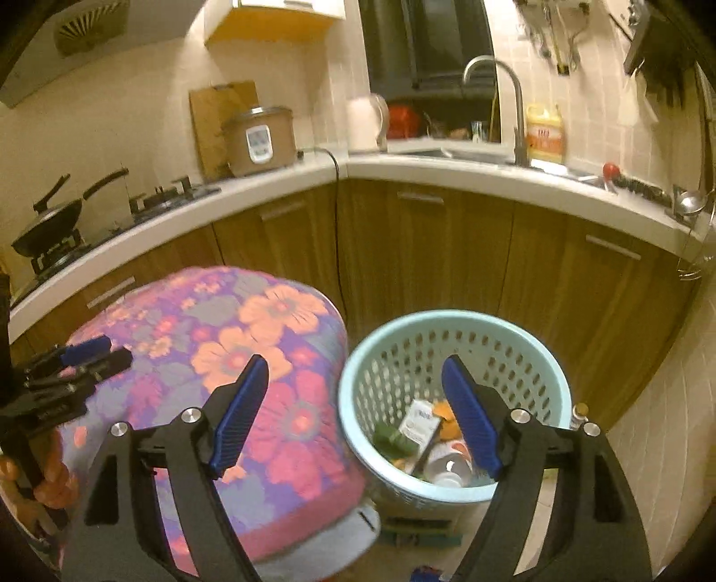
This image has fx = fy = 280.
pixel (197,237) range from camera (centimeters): 57.2
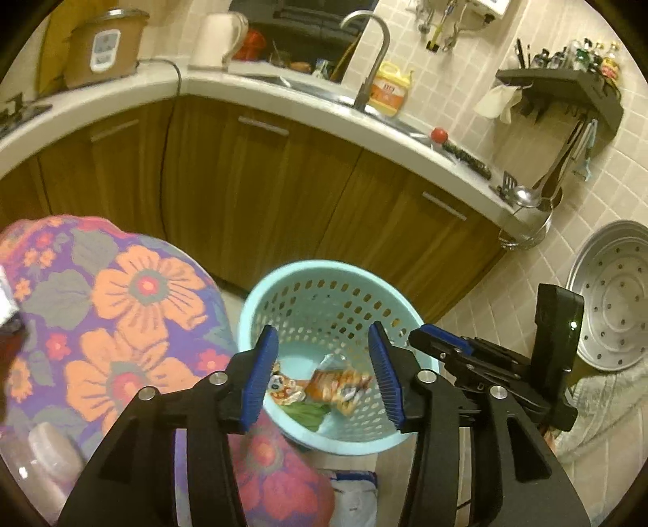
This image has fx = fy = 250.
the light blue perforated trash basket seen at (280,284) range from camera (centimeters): 32.8
